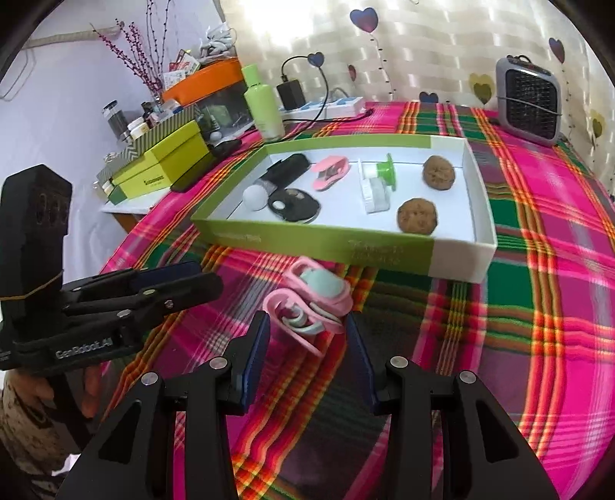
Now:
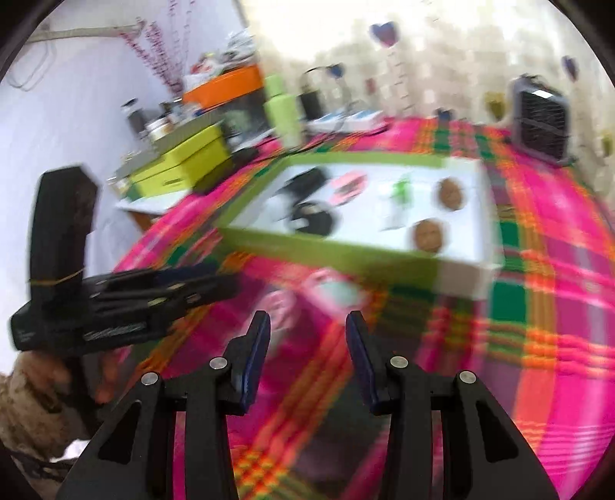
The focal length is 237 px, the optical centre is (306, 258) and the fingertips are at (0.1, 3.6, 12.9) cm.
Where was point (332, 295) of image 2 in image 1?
[318, 286]
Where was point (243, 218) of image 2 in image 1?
[221, 210]
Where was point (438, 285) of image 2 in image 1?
[430, 268]
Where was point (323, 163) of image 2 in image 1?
[302, 149]
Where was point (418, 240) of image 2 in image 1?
[406, 222]
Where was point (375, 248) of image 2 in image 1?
[361, 232]
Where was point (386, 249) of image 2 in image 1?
[373, 232]
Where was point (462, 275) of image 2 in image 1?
[457, 257]
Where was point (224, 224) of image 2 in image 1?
[202, 217]
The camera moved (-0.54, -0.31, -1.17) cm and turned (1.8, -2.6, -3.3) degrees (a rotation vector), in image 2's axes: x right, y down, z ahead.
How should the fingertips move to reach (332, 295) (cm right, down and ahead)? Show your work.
Match in image 1: (318, 286)
Lens distortion: small
With the camera's turn undone = (318, 286) rotated by (-1.8, 2.6, 3.3) degrees = (327, 295)
Disparity in x = 327 - 332 = -5 px, too small to triangulate
Estimated depth ≈ 14.8 cm
Right of the camera = (x - centre x) * depth / focal length = (332 - 306) * 14.8 / 237 = 1.6 cm
Down from the camera = (y - centre y) * depth / focal length = (295 - 258) * 14.8 / 237 = 2.3 cm
Offset = (right, down, depth) - fingertips = (1.6, 2.3, 14.8) - (0.1, 3.6, 12.9) = (1.5, -1.3, 1.9) cm
If I closed now, would that point be between the fingertips? no
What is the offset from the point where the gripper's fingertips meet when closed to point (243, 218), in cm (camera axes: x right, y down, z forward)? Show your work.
Match in image 1: (221, 210)
Lens distortion: small
With the camera's turn undone = (221, 210) rotated by (-1.8, 2.6, 3.3) degrees = (236, 214)
Disparity in x = 236 - 243 = -7 px, too small to triangulate
Estimated depth ≈ 25.5 cm
Right of the camera ≈ -7.0 cm
Down from the camera ≈ -4.4 cm
Offset = (right, down, depth) - fingertips = (-7.0, -4.4, 25.5) - (0.1, 3.6, 12.9) = (-7.1, -8.0, 12.6) cm
If I closed now, would that point be between the fingertips? no
